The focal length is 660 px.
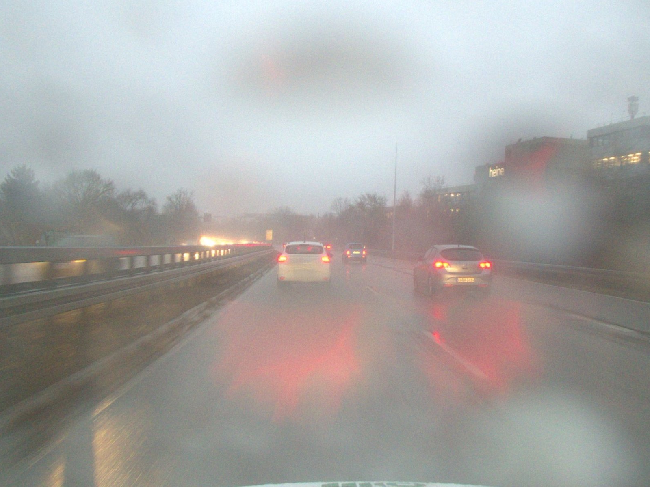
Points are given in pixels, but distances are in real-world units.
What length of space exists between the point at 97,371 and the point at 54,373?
480 mm

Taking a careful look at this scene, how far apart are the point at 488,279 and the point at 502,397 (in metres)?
11.3

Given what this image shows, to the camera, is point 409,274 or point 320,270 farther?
point 320,270

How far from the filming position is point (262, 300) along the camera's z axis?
64.2ft

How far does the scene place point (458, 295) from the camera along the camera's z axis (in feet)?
58.2

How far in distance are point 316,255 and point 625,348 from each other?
37.0 feet

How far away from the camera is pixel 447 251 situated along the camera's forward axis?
58.8 feet

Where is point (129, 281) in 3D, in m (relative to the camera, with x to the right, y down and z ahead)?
(-3.39, 0.64, 11.49)

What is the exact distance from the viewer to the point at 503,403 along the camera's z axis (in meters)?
6.34

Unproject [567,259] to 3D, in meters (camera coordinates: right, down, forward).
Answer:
(11.54, 0.72, 30.94)

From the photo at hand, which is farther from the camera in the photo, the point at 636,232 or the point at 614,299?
the point at 636,232

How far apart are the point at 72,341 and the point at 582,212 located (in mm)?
25989

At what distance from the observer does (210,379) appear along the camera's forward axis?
7366mm

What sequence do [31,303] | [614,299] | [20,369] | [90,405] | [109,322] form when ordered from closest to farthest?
[90,405] < [20,369] < [31,303] < [109,322] < [614,299]

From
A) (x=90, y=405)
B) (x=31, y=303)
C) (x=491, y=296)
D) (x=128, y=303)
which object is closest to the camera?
(x=90, y=405)

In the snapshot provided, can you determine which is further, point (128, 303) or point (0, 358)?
point (128, 303)

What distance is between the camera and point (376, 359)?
8.76 m

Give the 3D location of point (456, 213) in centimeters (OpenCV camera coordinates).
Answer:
(359, -78, 1780)

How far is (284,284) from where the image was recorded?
19.7m

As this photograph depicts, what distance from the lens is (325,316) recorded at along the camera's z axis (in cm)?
1964

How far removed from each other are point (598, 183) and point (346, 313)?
1503 centimetres

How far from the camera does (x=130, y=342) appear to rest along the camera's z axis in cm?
939

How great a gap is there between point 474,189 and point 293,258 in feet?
18.8
